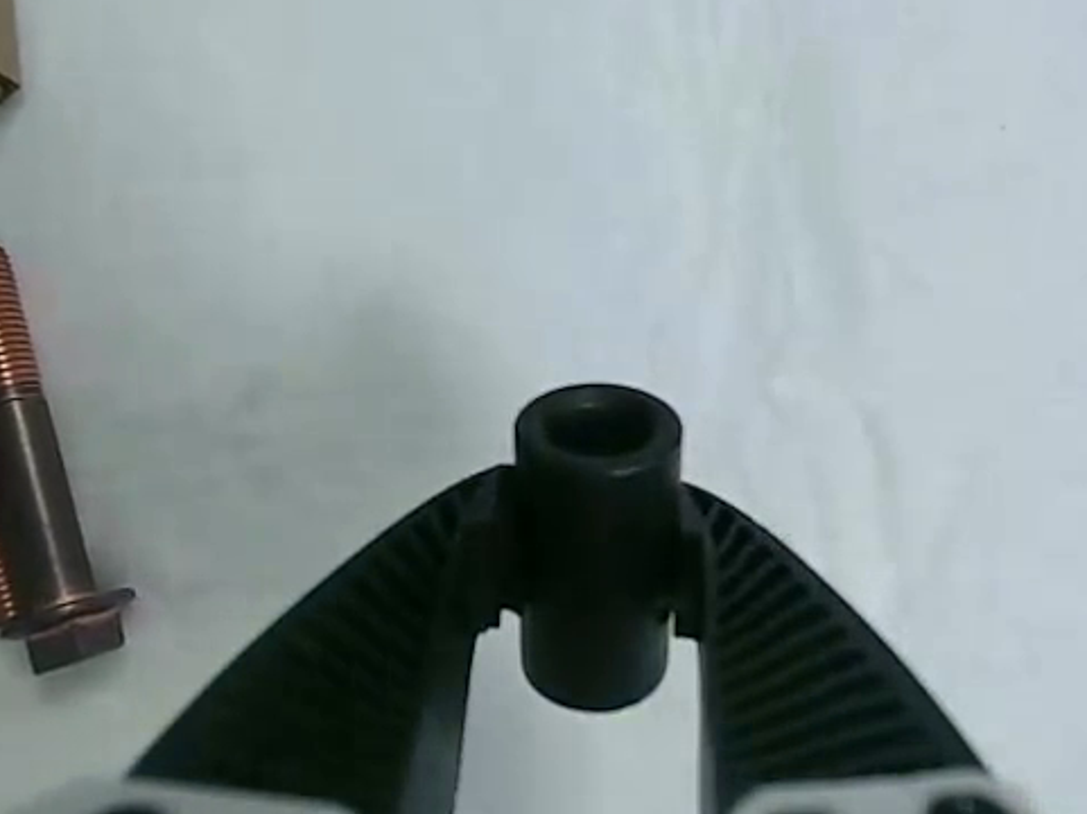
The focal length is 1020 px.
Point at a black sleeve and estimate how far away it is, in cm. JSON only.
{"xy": [597, 475], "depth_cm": 12.0}
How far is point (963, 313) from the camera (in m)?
0.179
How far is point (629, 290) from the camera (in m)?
0.180
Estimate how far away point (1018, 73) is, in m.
0.181
